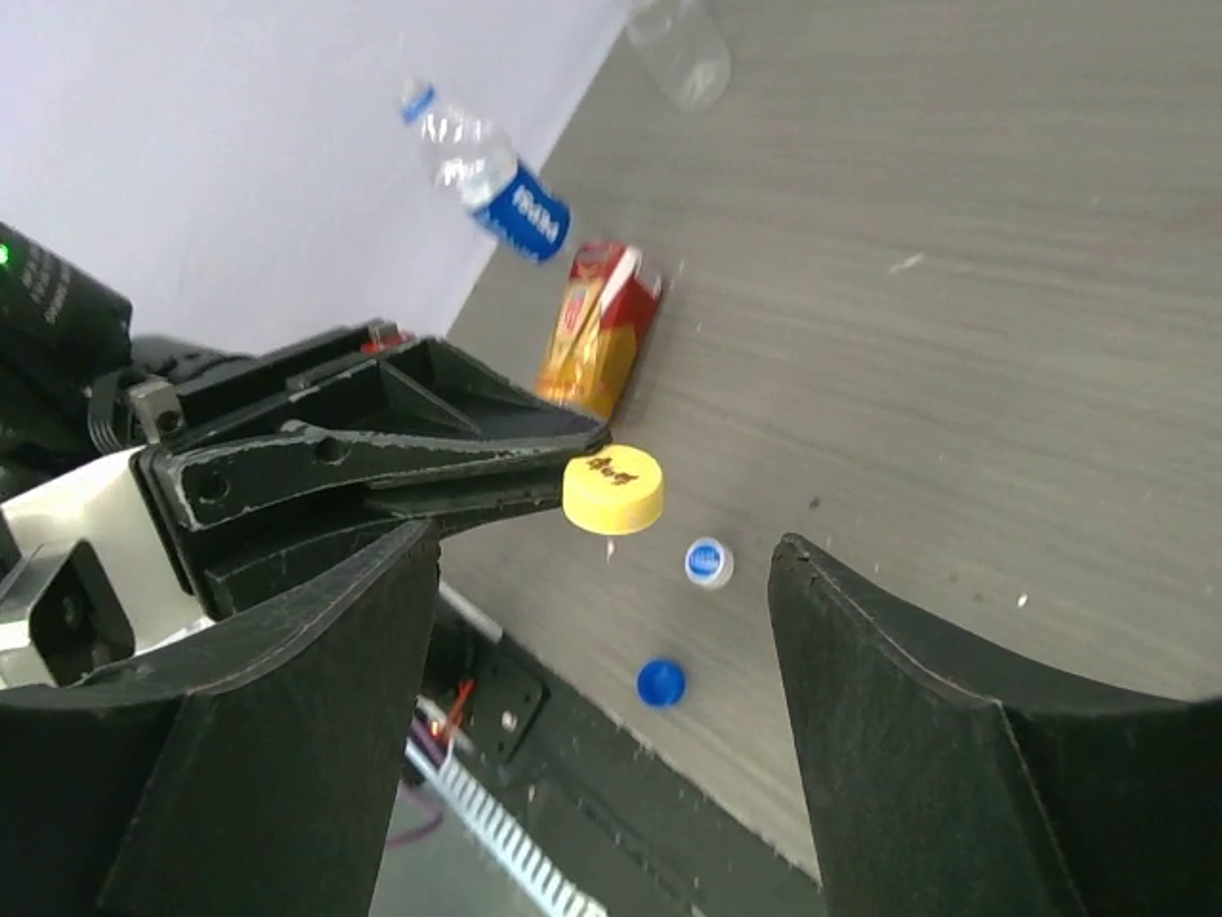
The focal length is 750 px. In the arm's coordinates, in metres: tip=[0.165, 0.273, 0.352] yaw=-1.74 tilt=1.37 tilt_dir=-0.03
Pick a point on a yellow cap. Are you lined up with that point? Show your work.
Yellow cap: pixel (613, 486)
Where the gripper would land, going straight down: (958, 718)
Gap right in the image ~ -0.029 m
Gap up in the image ~ 0.038 m
Image right, in the arm's axes = (cos(yaw), sin(yaw)) = (cos(-1.74), sin(-1.74)) = (-0.168, -0.986)
Image up, in the arm's axes = (-sin(yaw), cos(yaw)) = (0.986, -0.168)
Move = gap right * image right + gap up * image up = -0.029 * (-0.168, -0.986) + 0.038 * (0.986, -0.168) = (0.042, 0.022) m
Goal = tip + move = (0.165, 0.273) + (0.042, 0.022) = (0.207, 0.295) m
Length of the move = sqrt(0.042**2 + 0.022**2) = 0.047 m
Lined up (within 0.02 m)? 0.047 >= 0.02, so no
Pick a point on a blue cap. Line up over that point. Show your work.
Blue cap: pixel (659, 682)
Where the gripper would land, going straight down: (958, 718)
Gap right in the image ~ -0.179 m
Gap up in the image ~ 0.032 m
Image right, in the arm's axes = (cos(yaw), sin(yaw)) = (cos(-1.74), sin(-1.74)) = (-0.168, -0.986)
Image up, in the arm's axes = (-sin(yaw), cos(yaw)) = (0.986, -0.168)
Move = gap right * image right + gap up * image up = -0.179 * (-0.168, -0.986) + 0.032 * (0.986, -0.168) = (0.062, 0.171) m
Goal = tip + move = (0.165, 0.273) + (0.062, 0.171) = (0.227, 0.444) m
Length of the move = sqrt(0.062**2 + 0.171**2) = 0.182 m
Lined up before the move (within 0.02 m)? 0.182 >= 0.02, so no
